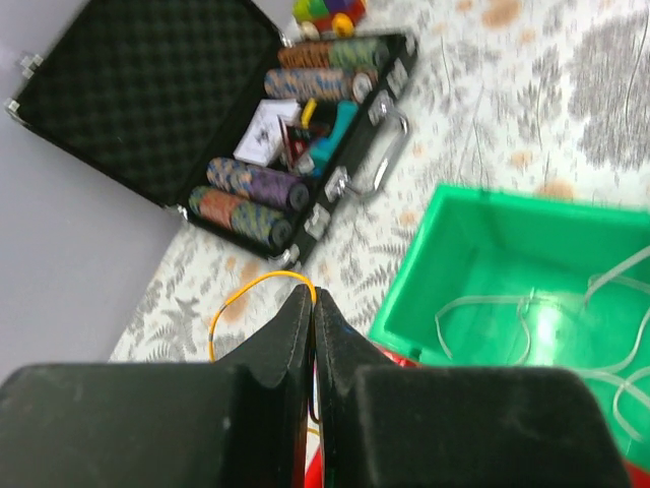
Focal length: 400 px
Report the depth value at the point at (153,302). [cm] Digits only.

53.6

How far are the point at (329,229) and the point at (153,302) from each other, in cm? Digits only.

27.7

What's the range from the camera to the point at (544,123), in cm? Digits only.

34.0

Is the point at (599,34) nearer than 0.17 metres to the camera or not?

No.

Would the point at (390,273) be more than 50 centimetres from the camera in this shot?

No.

